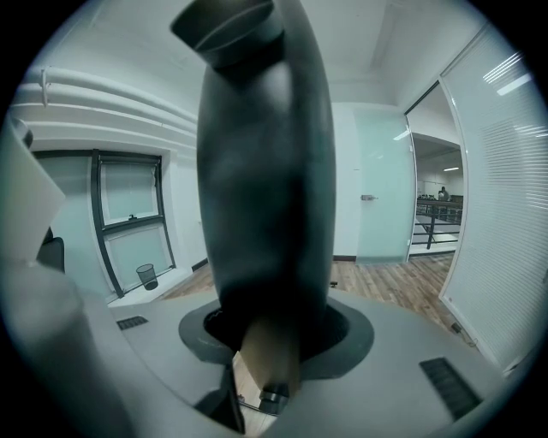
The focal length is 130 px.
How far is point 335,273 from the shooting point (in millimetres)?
1652

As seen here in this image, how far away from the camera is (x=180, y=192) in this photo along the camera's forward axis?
1.59 metres

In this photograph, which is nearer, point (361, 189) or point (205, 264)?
point (361, 189)

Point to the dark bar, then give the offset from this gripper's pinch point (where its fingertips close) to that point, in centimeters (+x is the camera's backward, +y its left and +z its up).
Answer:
(266, 171), offset (5.9, -0.4, 7.1)

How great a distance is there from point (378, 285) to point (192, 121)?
3029 mm

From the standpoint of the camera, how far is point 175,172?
1.46 meters

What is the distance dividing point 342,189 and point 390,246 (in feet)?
3.91

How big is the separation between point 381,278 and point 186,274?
277.0cm

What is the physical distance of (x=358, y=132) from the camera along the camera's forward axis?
1.49 meters

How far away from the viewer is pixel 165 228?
1615mm

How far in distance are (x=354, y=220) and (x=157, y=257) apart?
301.8 cm

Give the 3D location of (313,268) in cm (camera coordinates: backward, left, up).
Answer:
(-5.0, -1.6, -2.0)

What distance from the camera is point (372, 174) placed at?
1.54 m

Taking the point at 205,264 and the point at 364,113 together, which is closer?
the point at 364,113

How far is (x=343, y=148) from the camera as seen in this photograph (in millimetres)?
1615

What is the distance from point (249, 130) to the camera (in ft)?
0.15

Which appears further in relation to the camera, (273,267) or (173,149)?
(173,149)

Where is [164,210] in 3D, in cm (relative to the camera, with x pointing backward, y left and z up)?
(-155.4, 160.4, 12.1)
